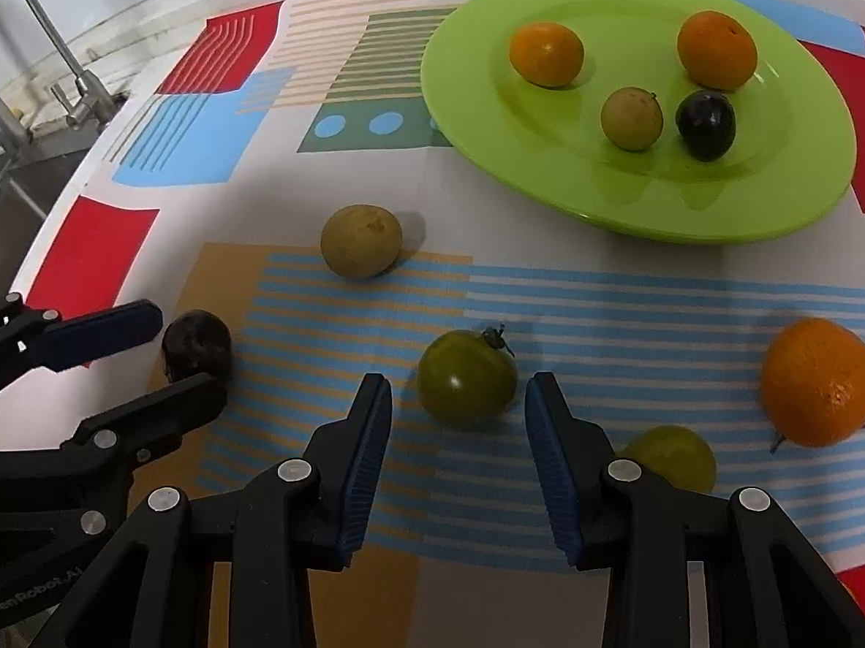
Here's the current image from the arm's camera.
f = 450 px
Jaw opening for the green tomato at (465, 376)? (in cm) Format: JSON
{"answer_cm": 2.8}

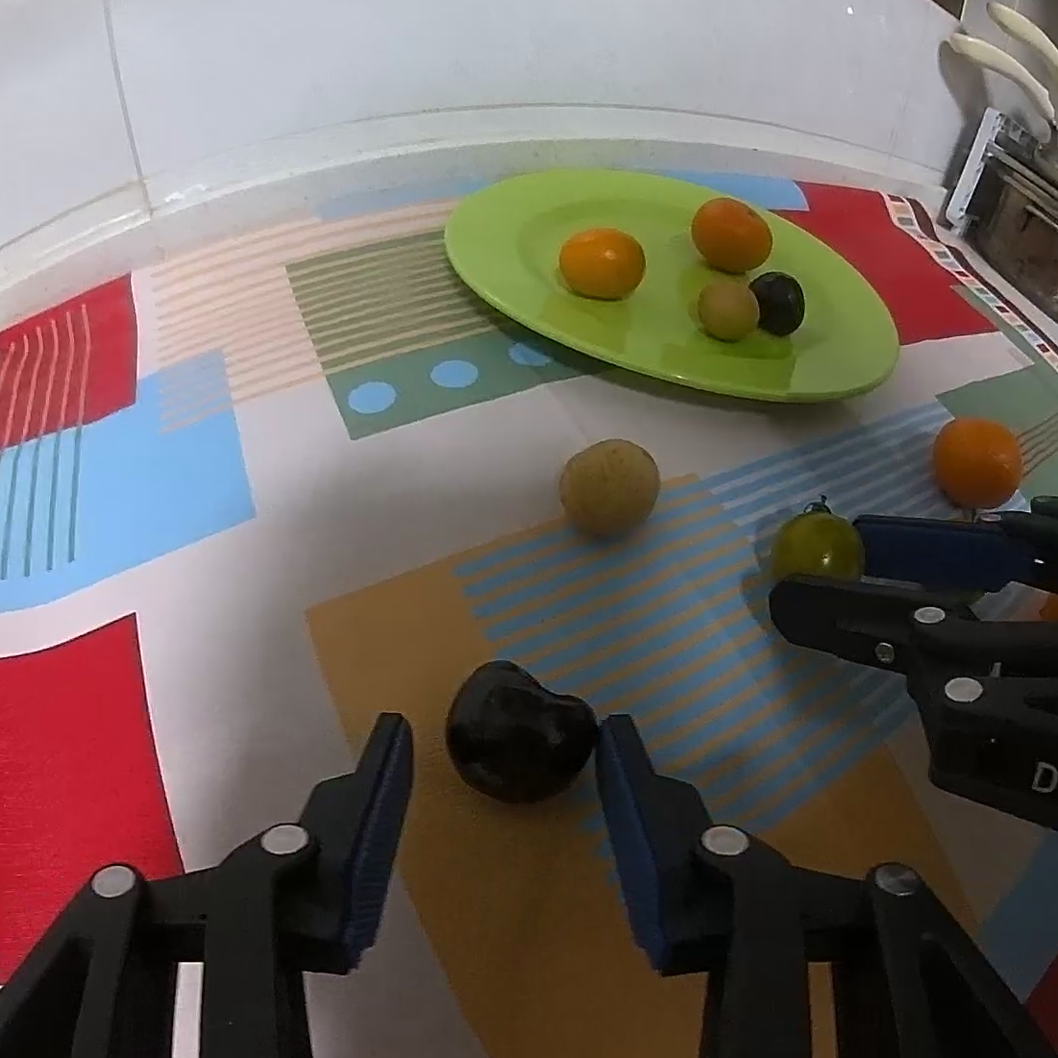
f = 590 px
Jaw opening for the dark purple fruit at (518, 741)? (in cm) Format: JSON
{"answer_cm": 2.9}

